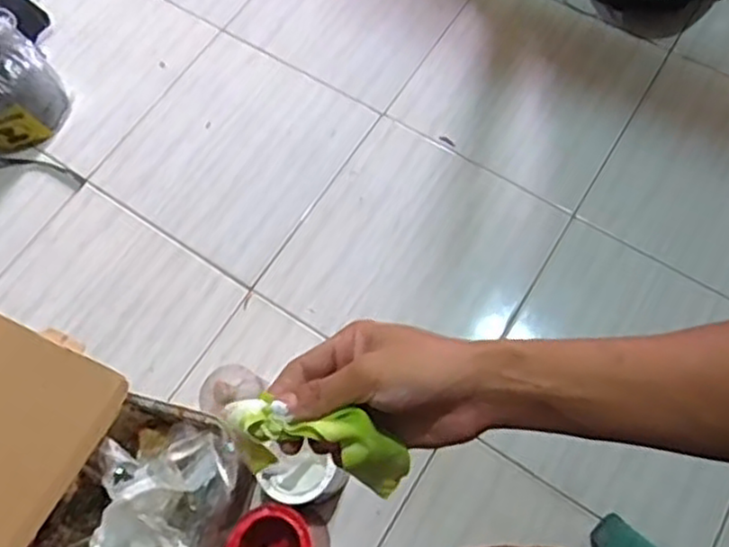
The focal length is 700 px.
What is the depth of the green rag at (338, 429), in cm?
39.6
